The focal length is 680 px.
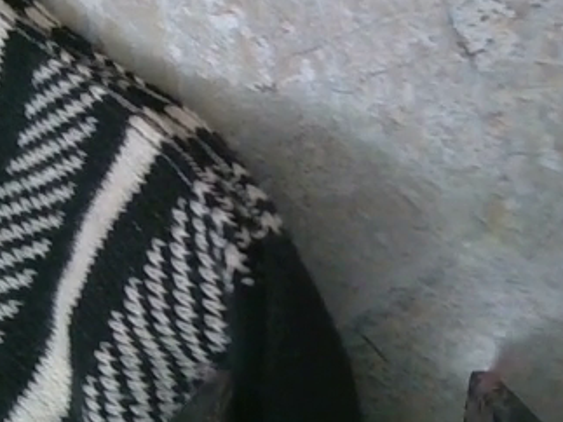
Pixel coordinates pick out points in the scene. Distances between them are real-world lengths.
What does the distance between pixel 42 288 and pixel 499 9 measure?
98 mm

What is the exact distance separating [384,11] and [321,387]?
0.186ft

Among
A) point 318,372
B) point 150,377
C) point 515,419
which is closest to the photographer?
point 515,419

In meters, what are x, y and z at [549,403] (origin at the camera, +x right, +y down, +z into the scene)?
(0.037, 0.027, 0.093)

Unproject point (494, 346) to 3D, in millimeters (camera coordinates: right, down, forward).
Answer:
(30, 19, 97)

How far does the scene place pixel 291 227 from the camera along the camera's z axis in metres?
0.12

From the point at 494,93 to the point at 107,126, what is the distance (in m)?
0.07

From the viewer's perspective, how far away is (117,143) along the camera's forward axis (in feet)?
0.39

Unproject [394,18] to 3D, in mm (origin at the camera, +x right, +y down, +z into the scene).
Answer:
(17, -28, 98)

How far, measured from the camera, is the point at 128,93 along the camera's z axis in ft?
0.40

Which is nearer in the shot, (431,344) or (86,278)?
(431,344)

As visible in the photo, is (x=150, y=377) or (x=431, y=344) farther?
(x=150, y=377)

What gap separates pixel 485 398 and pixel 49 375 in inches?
3.48

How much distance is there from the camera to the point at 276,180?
115 millimetres

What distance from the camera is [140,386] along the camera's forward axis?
0.408ft

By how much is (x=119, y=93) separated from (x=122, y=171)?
0.01 meters

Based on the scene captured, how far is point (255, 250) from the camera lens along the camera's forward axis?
10.2cm

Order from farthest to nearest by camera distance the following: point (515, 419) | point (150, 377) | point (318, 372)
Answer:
point (150, 377), point (318, 372), point (515, 419)

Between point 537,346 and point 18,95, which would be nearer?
point 537,346

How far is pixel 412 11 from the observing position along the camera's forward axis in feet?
0.32

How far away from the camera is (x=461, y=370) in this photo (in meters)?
0.10

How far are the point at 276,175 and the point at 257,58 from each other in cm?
2.0

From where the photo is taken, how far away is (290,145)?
0.11 meters
